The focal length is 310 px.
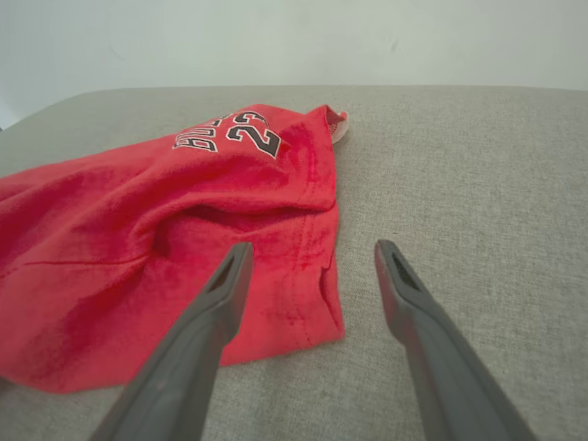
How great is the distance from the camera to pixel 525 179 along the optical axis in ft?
0.561

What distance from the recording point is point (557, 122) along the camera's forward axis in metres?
0.215

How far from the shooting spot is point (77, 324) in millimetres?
139

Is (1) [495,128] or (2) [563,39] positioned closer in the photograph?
(1) [495,128]

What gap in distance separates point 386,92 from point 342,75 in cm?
21.3

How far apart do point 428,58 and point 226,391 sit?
19.33 inches

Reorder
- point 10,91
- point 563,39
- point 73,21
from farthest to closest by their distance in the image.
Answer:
point 10,91, point 73,21, point 563,39

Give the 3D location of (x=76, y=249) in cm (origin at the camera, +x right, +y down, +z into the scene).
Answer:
(-9.8, 1.3, 14.5)

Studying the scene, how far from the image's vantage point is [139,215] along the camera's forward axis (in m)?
0.155

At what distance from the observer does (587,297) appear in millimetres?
114

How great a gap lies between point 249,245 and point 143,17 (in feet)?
2.167

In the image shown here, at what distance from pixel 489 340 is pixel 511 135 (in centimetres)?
16.8

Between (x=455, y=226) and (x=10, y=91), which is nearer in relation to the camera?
(x=455, y=226)

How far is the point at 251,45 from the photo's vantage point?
53.8cm

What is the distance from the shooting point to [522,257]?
5.27 inches

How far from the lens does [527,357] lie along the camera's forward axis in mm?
105

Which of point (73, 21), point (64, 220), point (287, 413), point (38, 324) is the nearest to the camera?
point (287, 413)

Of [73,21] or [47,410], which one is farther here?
[73,21]

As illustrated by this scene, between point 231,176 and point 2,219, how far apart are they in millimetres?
113

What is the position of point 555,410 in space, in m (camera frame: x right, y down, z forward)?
(0.092, 0.067, 0.091)

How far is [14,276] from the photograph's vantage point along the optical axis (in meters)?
0.144

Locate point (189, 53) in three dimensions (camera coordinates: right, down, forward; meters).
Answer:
(-0.191, -0.306, 0.598)

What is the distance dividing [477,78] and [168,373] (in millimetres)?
519
